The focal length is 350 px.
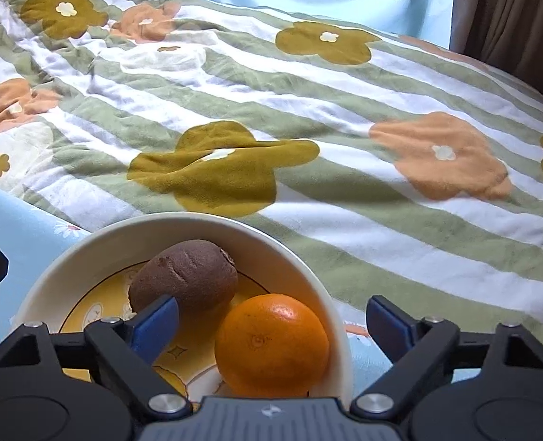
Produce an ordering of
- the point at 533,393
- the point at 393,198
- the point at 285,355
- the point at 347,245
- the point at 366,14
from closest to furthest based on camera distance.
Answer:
1. the point at 533,393
2. the point at 285,355
3. the point at 347,245
4. the point at 393,198
5. the point at 366,14

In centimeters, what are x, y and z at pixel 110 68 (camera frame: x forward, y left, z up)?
(76.9, 40.7, 38.6)

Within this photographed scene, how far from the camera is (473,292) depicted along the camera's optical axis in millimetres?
414

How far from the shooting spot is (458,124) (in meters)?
0.64

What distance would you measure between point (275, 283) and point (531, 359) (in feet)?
0.51

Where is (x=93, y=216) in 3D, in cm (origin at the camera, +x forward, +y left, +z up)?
(47.2, 26.0, 0.5)

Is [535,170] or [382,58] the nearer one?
[535,170]

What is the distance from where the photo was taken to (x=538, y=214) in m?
0.49

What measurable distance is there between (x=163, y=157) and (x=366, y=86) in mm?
457

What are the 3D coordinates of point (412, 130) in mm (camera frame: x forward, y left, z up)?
(626, -271, 173)

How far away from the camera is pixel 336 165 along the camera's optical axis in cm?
52.6

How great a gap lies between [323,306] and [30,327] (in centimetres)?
14.3

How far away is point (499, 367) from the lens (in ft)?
0.20

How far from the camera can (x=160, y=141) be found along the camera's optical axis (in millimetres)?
606

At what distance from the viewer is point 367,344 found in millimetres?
218

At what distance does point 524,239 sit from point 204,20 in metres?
0.94

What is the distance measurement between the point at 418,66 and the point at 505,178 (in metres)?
0.39

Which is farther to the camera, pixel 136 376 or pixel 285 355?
pixel 285 355

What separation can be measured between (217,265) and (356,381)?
107 millimetres

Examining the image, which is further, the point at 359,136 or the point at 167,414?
the point at 359,136

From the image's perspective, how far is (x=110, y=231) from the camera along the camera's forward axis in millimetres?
211

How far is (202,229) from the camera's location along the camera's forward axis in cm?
21.8

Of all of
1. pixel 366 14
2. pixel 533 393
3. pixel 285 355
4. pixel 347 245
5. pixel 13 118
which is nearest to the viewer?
pixel 533 393
